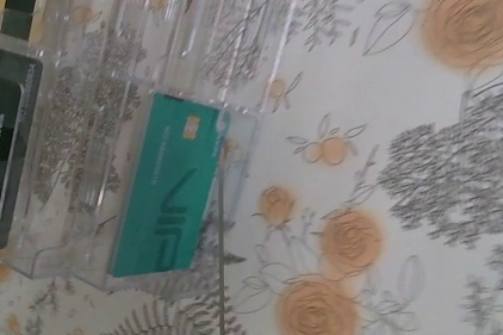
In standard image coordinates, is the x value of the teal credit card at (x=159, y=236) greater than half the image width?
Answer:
No.
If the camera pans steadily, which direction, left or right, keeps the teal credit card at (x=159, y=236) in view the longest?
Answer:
Left.
